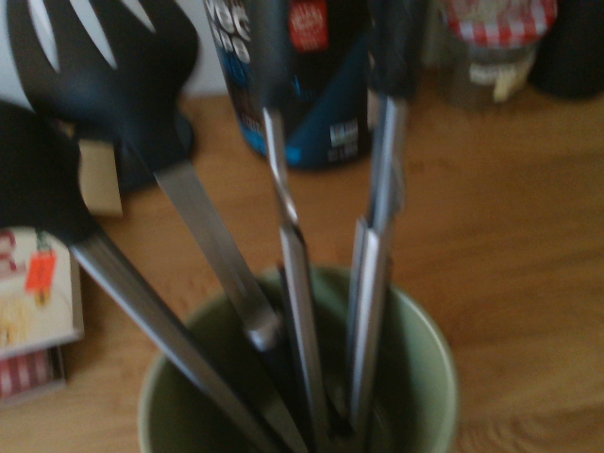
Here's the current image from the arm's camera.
Depth estimate for the spot at (x=323, y=92), please.
Close to 36.9 cm.
Are the camera and the spot at (x=488, y=191) separated by more than 110 cm?
nope
How far is the spot at (x=166, y=237) located from the wall among black utensils seen at (x=209, y=68)?
Around 15.3 cm, point to point.
So how far away from us is the wall among black utensils seen at (x=209, y=68) in this picture?
Roughly 49.1 cm.
The spot at (x=124, y=378) — depth?
Roughly 38.6 cm from the viewpoint.
what is distance of the spot at (x=310, y=41) to the camera
The depth is 32.9 cm.
